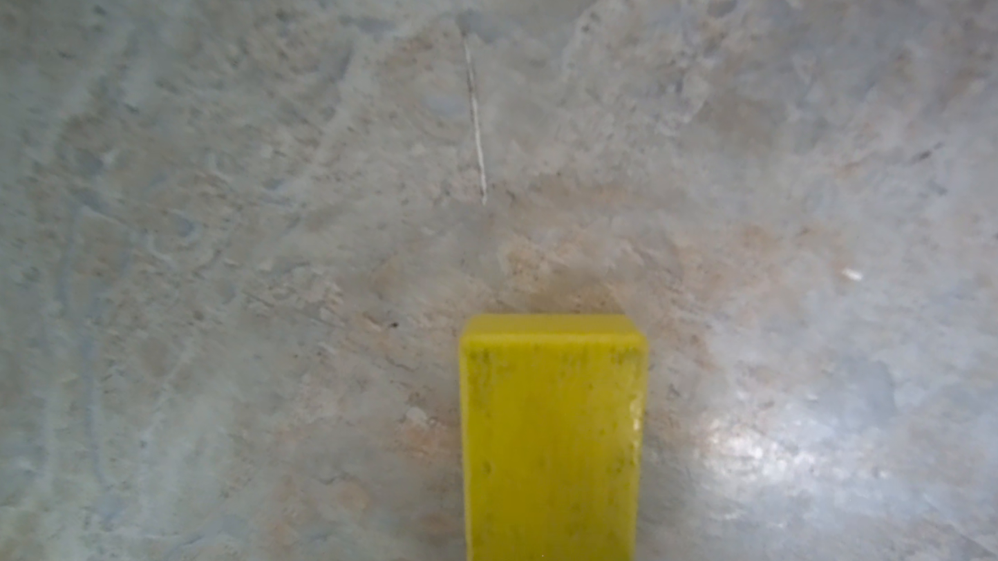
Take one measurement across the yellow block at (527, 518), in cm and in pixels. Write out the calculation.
Real span ≈ 2.7 cm
Edge pixels: (466, 518), (635, 518)
Apparent span = 635 - 466 = 169 px
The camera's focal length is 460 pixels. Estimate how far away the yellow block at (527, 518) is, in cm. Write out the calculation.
Depth = focal length × real span / apparent span = 460 × 2.7 / 169 = 7.3 cm
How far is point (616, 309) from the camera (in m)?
0.079
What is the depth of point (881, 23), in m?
0.067
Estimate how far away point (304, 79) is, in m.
0.074
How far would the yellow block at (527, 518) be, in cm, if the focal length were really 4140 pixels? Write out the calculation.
Depth = focal length × real span / apparent span = 4140 × 2.7 / 169 = 66.1 cm
